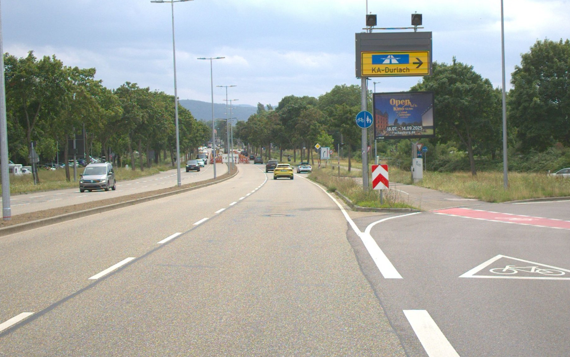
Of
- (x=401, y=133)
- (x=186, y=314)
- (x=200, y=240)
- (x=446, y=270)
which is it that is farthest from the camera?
(x=401, y=133)

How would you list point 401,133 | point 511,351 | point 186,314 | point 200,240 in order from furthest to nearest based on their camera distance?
point 401,133
point 200,240
point 186,314
point 511,351

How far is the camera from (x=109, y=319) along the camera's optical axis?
10333 millimetres

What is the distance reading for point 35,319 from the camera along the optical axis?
1040cm

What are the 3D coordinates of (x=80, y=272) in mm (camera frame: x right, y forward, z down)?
(-2769, 14572, 1263)

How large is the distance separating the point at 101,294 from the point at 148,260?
4.37m

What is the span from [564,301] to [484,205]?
2585 centimetres

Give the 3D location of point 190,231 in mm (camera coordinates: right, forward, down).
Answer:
(-2001, 22848, 1125)

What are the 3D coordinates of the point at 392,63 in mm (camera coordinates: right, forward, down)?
(3672, 36650, -3881)

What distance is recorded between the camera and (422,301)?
38.5 feet

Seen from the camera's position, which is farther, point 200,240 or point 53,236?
point 53,236

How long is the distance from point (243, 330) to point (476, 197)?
32.9 metres

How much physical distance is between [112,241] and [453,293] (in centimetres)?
902

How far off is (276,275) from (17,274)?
347 cm

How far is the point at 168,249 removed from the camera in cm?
1845

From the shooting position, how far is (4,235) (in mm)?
21111

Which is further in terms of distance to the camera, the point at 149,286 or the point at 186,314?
the point at 149,286

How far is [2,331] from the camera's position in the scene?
9546mm

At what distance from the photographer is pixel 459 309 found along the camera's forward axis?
11.1 m

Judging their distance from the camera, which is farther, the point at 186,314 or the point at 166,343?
the point at 186,314

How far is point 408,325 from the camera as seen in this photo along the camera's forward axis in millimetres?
10067

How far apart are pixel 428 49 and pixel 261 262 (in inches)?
866

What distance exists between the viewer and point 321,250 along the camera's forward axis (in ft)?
60.1
